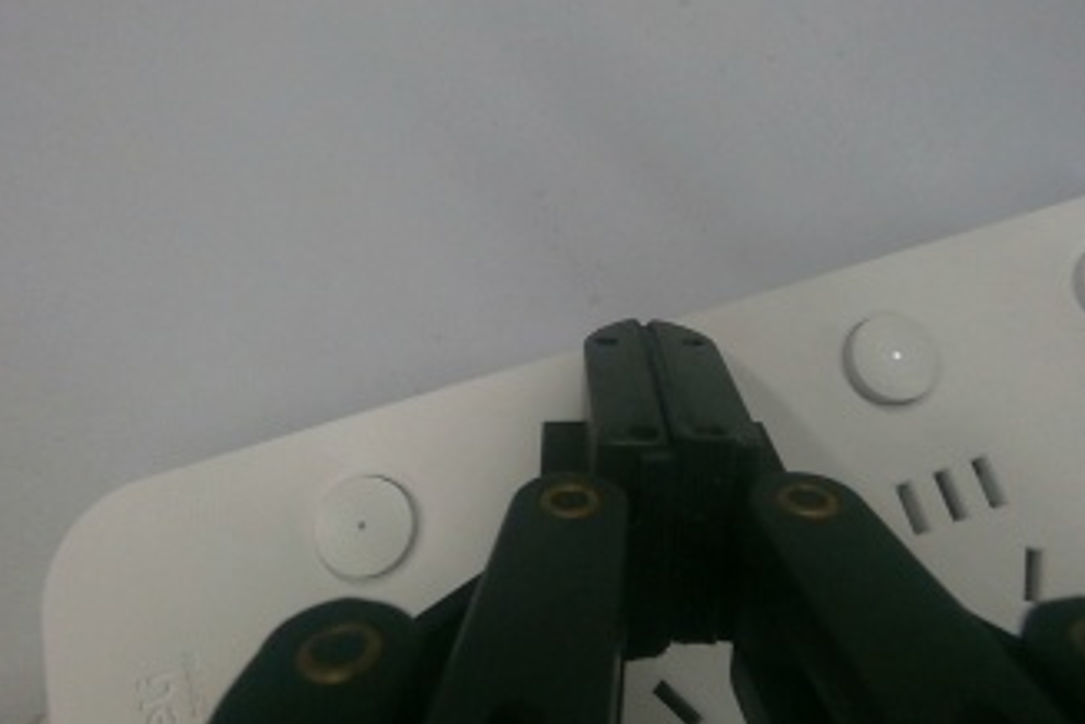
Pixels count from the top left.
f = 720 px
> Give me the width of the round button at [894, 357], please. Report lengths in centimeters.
1.4
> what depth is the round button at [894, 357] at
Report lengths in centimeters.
11.2
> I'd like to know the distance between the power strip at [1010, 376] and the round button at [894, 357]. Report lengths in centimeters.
1.9
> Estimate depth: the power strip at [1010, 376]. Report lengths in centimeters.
11.3
